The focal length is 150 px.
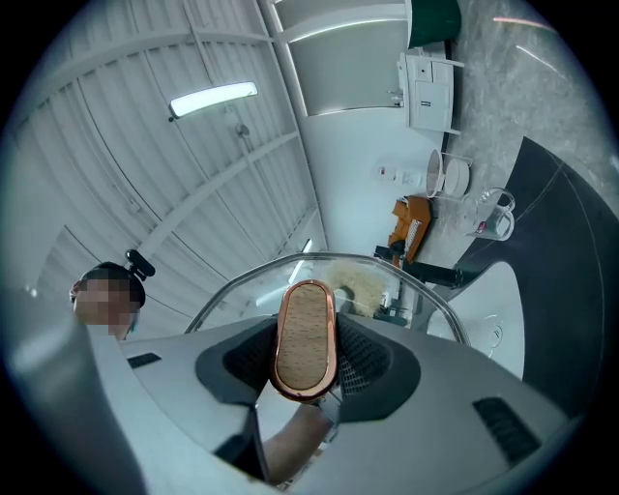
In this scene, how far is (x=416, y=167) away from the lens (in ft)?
6.96

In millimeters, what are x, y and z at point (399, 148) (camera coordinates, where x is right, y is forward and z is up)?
(1591, 2050, 1677)

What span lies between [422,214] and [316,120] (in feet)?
8.71

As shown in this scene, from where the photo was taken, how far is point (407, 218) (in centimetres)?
268.4

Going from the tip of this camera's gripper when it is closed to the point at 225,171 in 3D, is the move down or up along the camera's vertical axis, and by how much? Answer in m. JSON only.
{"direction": "up", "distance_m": 0.934}

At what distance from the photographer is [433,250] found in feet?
6.80

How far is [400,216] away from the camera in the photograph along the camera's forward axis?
2.84m

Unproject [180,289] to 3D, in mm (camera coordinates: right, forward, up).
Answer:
(-1549, 1380, -551)

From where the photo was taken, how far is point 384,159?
2333 millimetres

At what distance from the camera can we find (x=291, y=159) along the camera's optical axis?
2814mm

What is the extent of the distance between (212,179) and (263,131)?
1293 mm

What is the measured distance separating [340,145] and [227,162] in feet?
6.90

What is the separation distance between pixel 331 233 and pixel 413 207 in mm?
2588

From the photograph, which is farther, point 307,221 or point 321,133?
point 307,221

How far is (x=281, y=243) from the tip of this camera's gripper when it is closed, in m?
3.05

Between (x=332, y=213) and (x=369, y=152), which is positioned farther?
(x=332, y=213)

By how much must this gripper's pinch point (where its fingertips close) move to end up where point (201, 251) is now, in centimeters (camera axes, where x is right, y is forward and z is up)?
(-134.2, 148.7, -4.7)

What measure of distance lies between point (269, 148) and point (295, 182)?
3.629 feet

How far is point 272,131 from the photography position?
2175 mm

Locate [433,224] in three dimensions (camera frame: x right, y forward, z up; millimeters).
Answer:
(2306, 2214, 354)

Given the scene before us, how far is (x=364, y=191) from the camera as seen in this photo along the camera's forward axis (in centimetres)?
305.8

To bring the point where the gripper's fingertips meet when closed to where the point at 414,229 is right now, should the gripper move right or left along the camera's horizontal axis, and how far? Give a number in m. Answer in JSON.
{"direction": "right", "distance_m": 1.993}

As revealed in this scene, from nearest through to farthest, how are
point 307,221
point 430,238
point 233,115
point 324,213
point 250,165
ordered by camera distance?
point 233,115, point 250,165, point 430,238, point 307,221, point 324,213

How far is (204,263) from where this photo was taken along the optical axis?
1651 millimetres

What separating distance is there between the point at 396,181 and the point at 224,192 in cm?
276.9

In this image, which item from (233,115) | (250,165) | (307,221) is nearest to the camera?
(233,115)

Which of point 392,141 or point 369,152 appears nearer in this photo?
point 392,141
